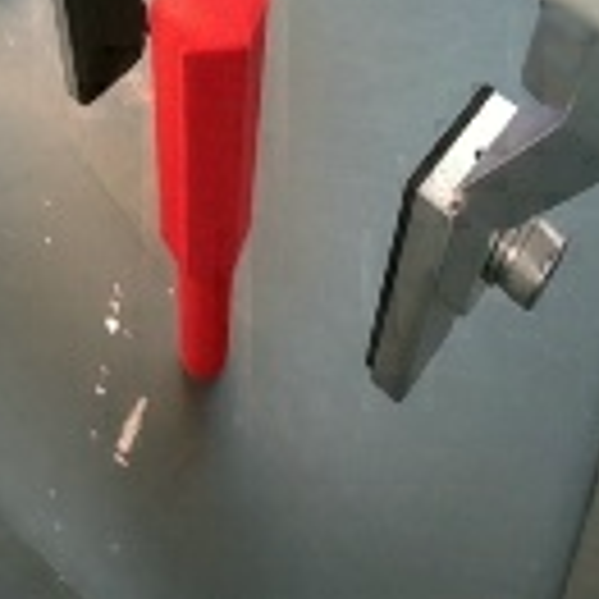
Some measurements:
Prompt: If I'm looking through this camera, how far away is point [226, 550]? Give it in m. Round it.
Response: ~0.19 metres

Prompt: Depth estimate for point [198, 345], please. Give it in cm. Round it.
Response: ~20 centimetres

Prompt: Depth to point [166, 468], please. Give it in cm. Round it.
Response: ~20 centimetres

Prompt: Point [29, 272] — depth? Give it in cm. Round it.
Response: ~22 centimetres

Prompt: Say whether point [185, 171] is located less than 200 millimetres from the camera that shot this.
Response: Yep

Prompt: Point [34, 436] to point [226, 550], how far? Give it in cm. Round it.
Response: ~6 centimetres

